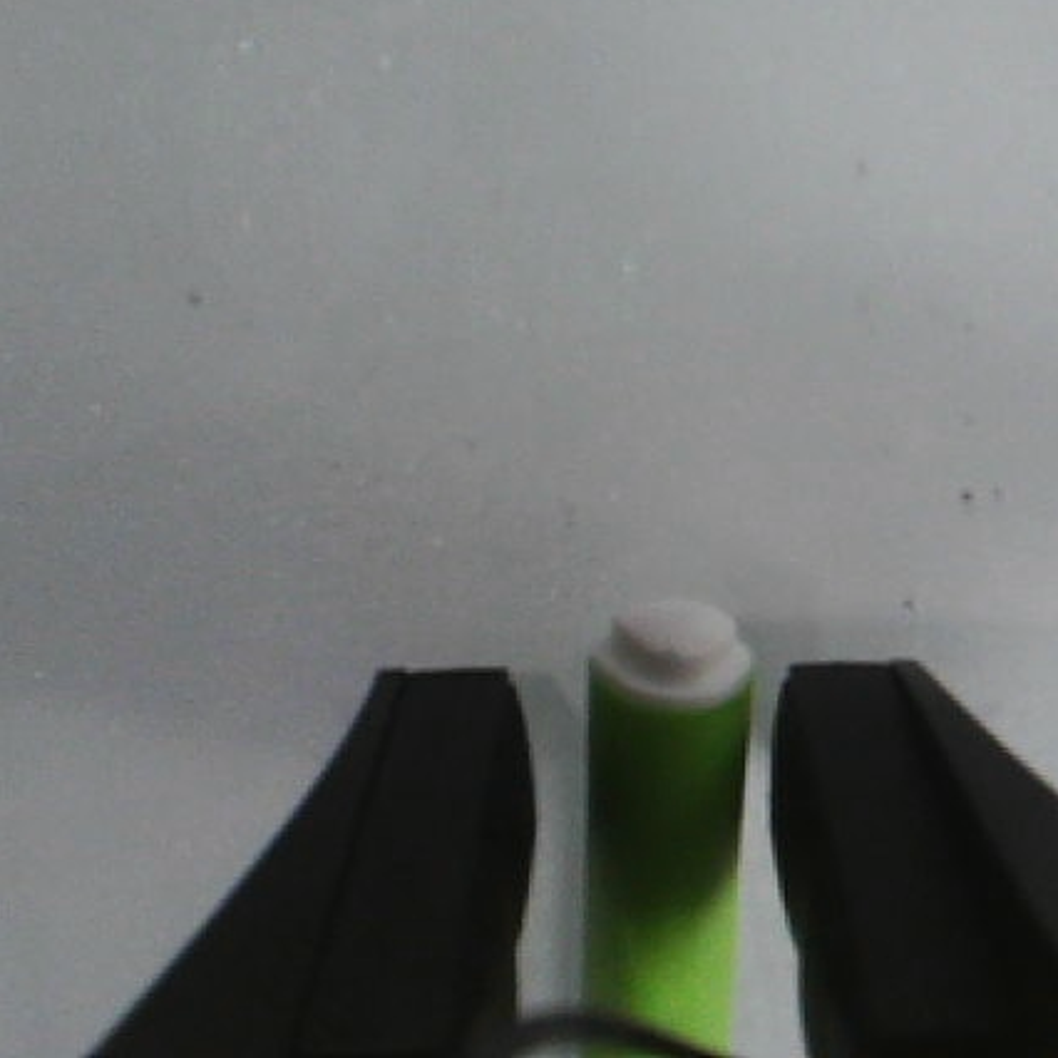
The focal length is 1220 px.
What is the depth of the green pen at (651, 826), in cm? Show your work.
Physical span ≈ 1.5 cm
Edges: (587, 826), (741, 828)
Span in pixels = √((741 − 587)² + (828 − 826)²) = 154 px
Depth = focal length × physical span / span in pixels = 1220 × 1.5 / 154 = 11.9 cm
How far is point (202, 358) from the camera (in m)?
0.12
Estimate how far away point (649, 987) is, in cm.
12.1
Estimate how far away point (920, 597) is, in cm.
12.4
